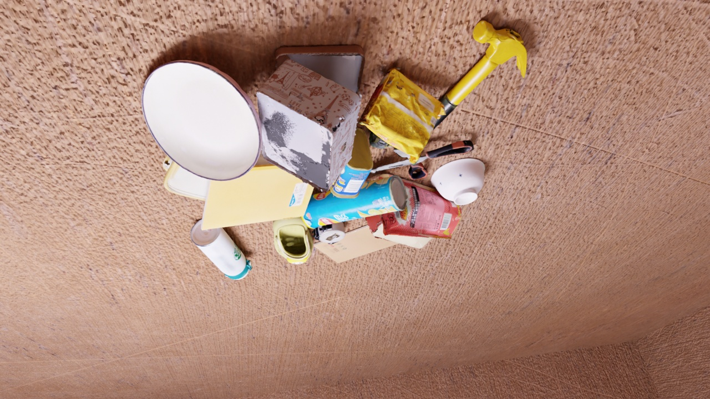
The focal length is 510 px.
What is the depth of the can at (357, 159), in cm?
90.5
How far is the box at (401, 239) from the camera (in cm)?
116.2
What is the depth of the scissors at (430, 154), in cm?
97.2
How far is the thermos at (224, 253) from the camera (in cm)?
116.3
